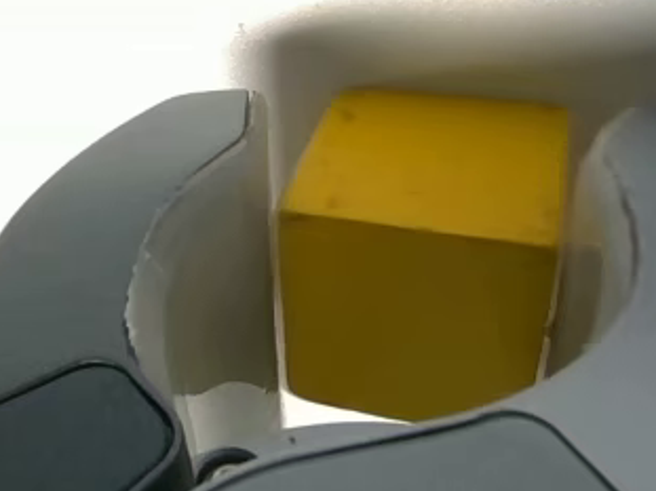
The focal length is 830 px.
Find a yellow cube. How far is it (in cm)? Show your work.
Position in the image: (420, 218)
Edge pixels: (279, 244), (556, 269)
Apparent size = sqrt((556 - 279)^2 + (269 - 244)^2) = 278 px
Physical size ≈ 3.8 cm
Depth = focal length * physical size / apparent size = 830 * 3.8 / 278 = 11.3 cm
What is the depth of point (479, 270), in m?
0.11
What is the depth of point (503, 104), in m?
0.14
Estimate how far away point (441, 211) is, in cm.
11.3
